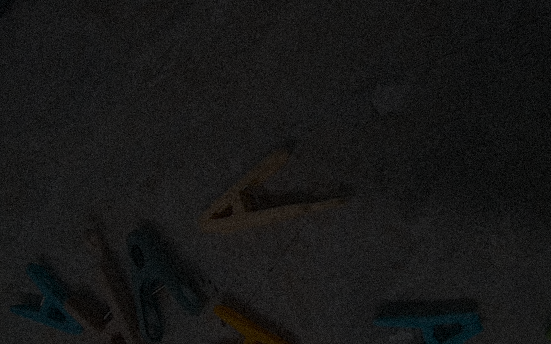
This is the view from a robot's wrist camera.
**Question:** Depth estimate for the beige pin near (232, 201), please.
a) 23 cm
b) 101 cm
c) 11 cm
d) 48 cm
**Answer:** a

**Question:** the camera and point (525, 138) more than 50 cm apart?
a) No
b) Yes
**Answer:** a

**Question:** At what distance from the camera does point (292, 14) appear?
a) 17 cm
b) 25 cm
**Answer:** b

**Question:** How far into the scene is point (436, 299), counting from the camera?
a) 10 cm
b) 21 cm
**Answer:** b

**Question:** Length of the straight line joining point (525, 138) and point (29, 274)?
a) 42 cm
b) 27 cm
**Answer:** b

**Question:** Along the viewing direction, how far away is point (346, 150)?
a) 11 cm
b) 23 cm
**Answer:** b

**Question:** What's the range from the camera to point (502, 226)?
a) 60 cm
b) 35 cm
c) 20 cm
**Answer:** c

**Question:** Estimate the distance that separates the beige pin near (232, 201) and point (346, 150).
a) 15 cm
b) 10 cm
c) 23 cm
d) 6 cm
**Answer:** d

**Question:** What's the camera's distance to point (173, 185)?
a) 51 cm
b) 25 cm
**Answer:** b

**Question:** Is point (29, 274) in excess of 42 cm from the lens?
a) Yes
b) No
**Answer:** b

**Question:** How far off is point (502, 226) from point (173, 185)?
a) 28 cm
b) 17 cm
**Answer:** b

